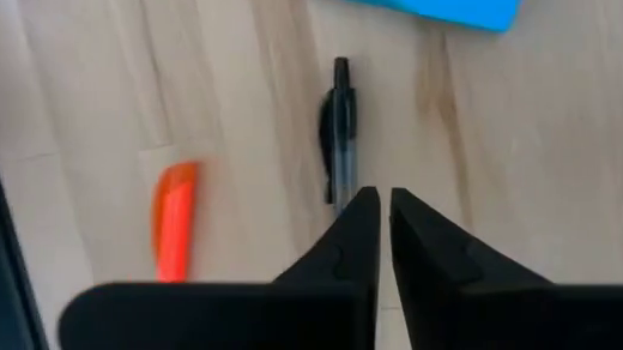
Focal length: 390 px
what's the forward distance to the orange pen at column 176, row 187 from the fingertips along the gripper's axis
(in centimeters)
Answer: 5.4 cm.
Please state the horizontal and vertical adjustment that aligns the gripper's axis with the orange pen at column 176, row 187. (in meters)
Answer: Go 0.084 m left and 0.025 m down.
